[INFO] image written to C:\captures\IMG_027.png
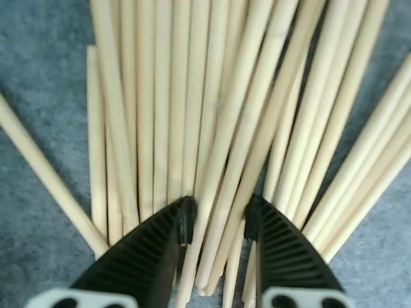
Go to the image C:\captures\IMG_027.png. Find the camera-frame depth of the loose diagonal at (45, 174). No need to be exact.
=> 12 centimeters.
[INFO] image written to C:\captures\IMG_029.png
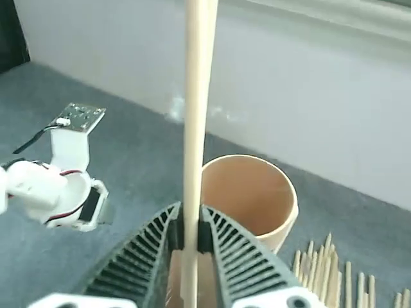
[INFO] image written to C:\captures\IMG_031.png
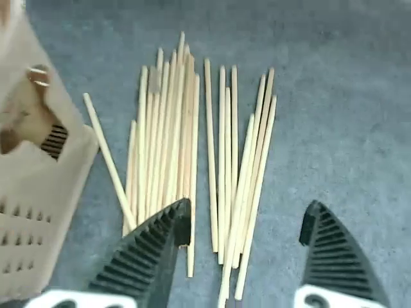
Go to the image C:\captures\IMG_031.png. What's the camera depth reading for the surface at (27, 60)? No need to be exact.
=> 14 centimeters.
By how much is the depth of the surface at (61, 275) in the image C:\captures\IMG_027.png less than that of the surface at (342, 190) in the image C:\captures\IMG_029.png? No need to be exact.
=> 33 centimeters.
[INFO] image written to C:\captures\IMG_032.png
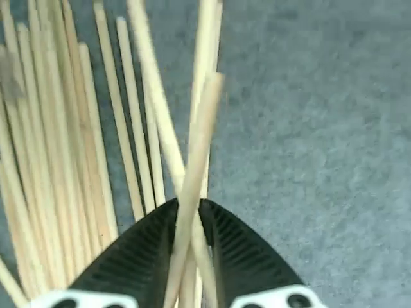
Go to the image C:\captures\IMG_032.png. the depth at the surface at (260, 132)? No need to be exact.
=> 19 centimeters.
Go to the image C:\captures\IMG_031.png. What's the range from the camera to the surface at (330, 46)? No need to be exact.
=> 34 centimeters.
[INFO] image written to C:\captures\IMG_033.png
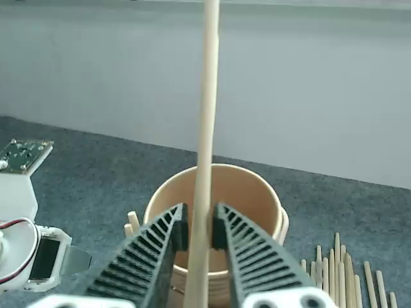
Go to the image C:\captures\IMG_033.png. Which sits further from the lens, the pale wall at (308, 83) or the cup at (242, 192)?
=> The pale wall.
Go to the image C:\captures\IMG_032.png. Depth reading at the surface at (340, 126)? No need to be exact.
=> 19 centimeters.
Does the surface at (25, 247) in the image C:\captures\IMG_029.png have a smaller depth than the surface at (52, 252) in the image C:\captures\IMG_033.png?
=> No.
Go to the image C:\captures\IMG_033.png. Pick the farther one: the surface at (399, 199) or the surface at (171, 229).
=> The surface at (399, 199).
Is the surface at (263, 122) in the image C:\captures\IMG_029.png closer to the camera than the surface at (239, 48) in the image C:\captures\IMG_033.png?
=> No.
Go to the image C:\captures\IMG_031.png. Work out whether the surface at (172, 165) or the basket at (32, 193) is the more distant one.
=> The surface at (172, 165).
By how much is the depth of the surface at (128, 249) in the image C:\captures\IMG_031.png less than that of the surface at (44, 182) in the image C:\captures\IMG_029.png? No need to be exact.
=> 14 centimeters.
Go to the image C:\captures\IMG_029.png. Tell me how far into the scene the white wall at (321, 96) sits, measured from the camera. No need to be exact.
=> 44 centimeters.
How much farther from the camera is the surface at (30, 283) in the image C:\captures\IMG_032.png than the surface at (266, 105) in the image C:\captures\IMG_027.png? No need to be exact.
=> 7 centimeters.
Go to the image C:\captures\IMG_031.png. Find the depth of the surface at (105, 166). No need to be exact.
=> 25 centimeters.
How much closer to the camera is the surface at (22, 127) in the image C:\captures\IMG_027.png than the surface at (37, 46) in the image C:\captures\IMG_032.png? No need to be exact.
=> 7 centimeters.
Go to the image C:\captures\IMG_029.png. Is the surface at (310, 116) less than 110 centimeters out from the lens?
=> Yes.
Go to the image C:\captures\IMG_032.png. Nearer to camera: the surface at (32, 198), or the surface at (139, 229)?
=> The surface at (139, 229).
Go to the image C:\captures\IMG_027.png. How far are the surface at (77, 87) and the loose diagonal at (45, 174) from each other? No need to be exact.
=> 4 centimeters.
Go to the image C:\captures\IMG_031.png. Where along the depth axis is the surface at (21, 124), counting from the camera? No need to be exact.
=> 15 centimeters.
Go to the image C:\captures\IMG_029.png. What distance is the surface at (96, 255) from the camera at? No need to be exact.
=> 35 centimeters.
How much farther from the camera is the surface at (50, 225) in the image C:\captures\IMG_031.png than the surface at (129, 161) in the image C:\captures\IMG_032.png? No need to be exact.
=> 3 centimeters.
